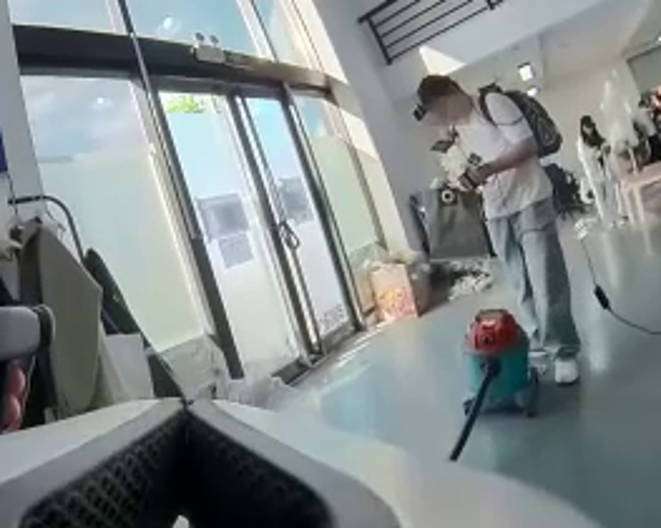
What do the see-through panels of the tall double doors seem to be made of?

Glass

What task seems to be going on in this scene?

Someone wearing a backpack seems to be handling a device while standing indoors near a shop-style vacuum.

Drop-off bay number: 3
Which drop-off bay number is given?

Bay 3

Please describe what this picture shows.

A tilted view of a bright indoor space with tall doors, a standing person in a white T-shirt and jeans holding something, a red and teal machine on the floor, and other people in the background.

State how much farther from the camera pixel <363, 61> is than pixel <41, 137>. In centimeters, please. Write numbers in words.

Three hundred five centimetres

